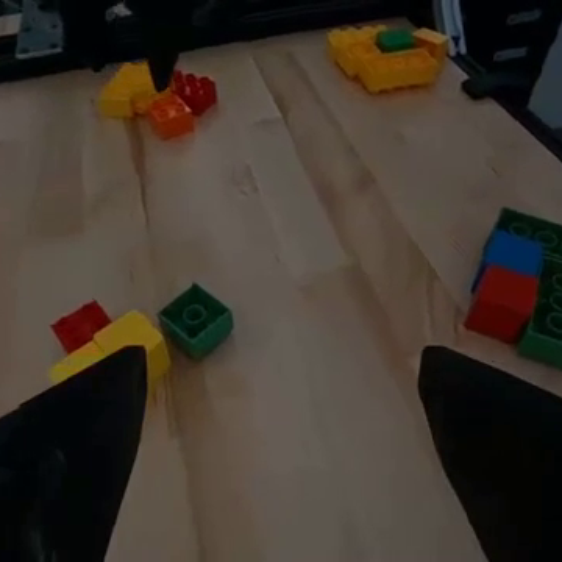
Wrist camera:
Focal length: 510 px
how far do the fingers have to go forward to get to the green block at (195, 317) Looks like 18 cm.
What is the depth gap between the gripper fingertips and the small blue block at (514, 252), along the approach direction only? The small blue block at (514, 252) is 20 cm ahead.
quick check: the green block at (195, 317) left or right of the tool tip Looks like left.
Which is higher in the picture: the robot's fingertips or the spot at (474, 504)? In the picture, the robot's fingertips appear higher than the spot at (474, 504).
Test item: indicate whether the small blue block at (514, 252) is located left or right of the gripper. The answer is right.
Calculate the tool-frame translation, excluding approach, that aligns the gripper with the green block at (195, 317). The in-plane displacement from the gripper axis to the green block at (195, 317) amounts to 4 cm left and 7 cm down.
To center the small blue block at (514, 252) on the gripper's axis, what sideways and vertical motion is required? In the tool frame, pointing the fingers straight at the small blue block at (514, 252) calls for a shift of 15 cm right and 3 cm down.
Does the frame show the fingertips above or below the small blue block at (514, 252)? In the frame, the fingertips are below the small blue block at (514, 252).
